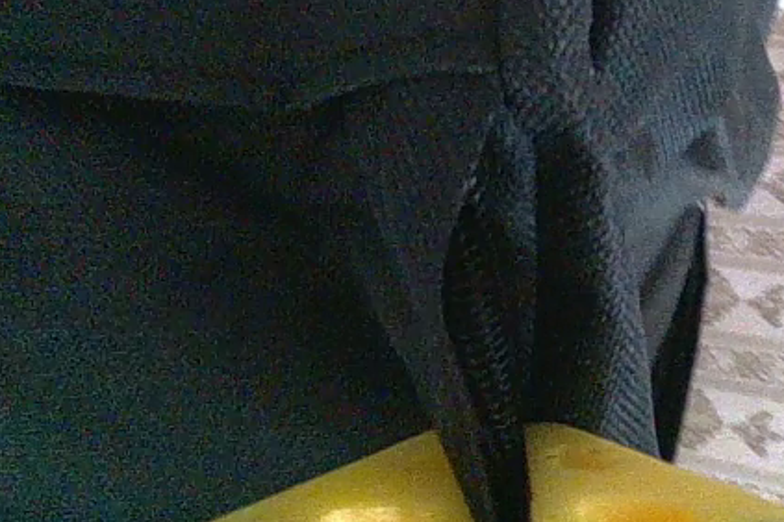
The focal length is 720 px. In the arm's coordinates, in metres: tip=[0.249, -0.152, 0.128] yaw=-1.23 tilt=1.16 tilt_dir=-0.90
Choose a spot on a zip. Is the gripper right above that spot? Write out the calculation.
Zip: at (495, 302)
Where the gripper would land: (185, 381)
Offset right in the picture ≈ -0.012 m (measured parallel to the ground, though from here the point appears right of the landing spot)
Offset up in the picture ≈ 0.024 m
Picture right, in the arm's axes = (cos(yaw), sin(yaw)) = (cos(-1.23), sin(-1.23)) = (0.334, -0.942)
Picture up, in the arm's axes = (-sin(yaw), cos(yaw)) = (0.942, 0.334)
Move = offset right × picture right + offset up × picture up = -0.012 × (0.334, -0.942) + 0.024 × (0.942, 0.334) = (0.019, 0.019) m
Goal = tip + move = (0.249, -0.152) + (0.019, 0.019) = (0.268, -0.133) m
Length of the move = √(0.019² + 0.019²) = 0.027 m
Lined up (within 0.02 m)? 0.027 ≥ 0.02, so no
